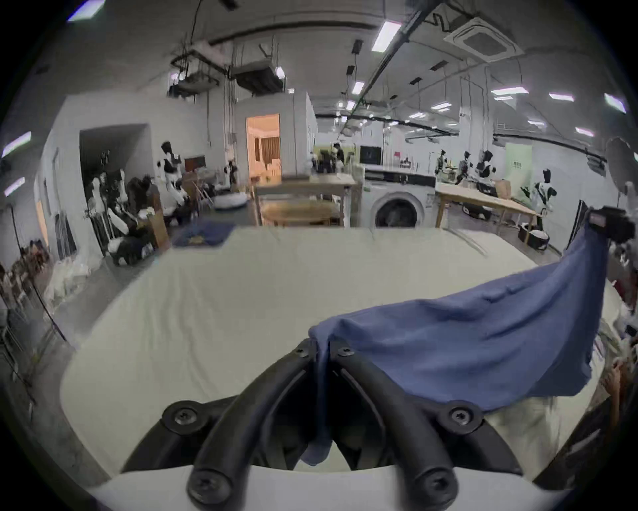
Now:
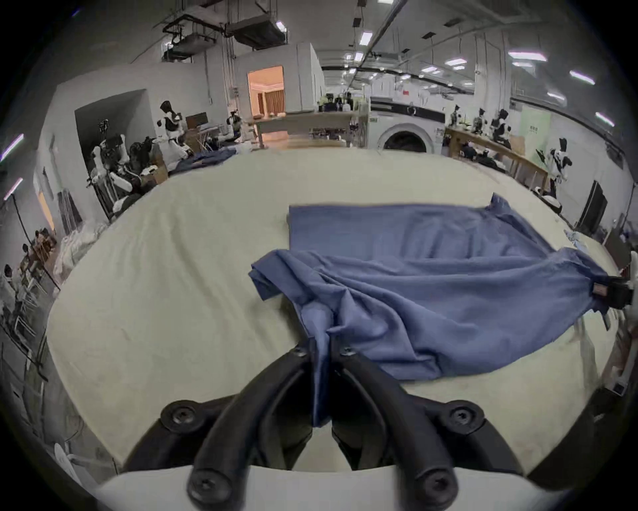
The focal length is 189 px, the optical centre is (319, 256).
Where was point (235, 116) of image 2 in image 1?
[232, 165]
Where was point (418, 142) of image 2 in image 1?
[409, 206]
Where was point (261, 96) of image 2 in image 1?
[257, 142]
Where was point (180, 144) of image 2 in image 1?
[178, 188]
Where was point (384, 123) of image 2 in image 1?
[377, 192]
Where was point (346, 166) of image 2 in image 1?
[344, 267]
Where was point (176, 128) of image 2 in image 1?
[174, 171]
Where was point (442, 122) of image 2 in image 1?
[432, 186]
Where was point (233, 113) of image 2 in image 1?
[231, 162]
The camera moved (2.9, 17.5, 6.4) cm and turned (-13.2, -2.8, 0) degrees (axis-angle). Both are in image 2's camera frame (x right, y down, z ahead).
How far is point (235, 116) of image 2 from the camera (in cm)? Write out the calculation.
In image 1: (232, 165)
Lens distortion: too large to triangulate
Estimated depth ≈ 262.1 cm
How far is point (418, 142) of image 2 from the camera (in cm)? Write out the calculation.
In image 1: (409, 206)
Lens distortion: too large to triangulate
Estimated depth ≈ 111.8 cm
